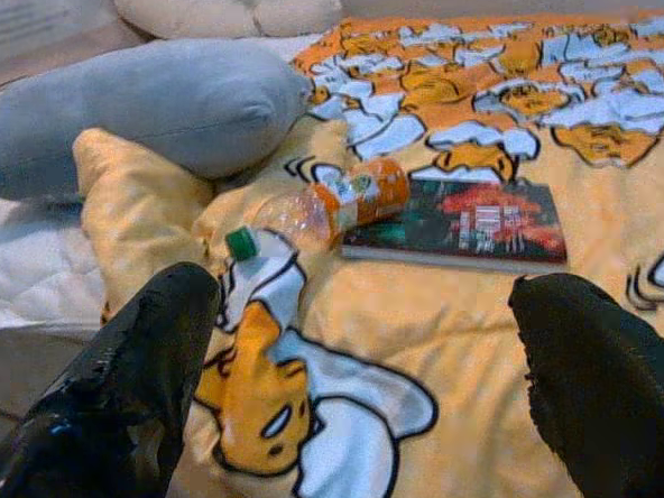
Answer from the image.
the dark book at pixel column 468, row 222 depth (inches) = 17.5
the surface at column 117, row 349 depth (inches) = 2.6
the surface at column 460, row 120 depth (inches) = 25.8
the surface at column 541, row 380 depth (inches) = 3.6
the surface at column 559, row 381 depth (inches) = 3.3
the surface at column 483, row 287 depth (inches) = 14.9
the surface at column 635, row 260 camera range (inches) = 14.8
